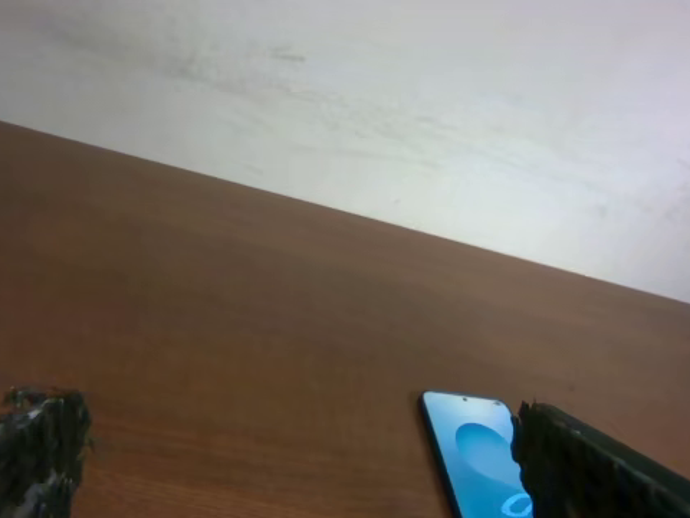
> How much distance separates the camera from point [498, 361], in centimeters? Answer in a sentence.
Relative to the camera, point [498, 361] sits at a depth of 45 centimeters.
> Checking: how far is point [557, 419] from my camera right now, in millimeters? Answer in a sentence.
In camera coordinates, point [557, 419] has a depth of 88 millimeters.
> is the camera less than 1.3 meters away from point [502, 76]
yes
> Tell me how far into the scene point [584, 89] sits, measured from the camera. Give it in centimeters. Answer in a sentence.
In this image, the depth of point [584, 89] is roughly 57 centimeters.
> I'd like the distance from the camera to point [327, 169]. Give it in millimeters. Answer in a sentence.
Point [327, 169] is at a depth of 604 millimeters.
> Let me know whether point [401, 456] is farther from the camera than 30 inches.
no
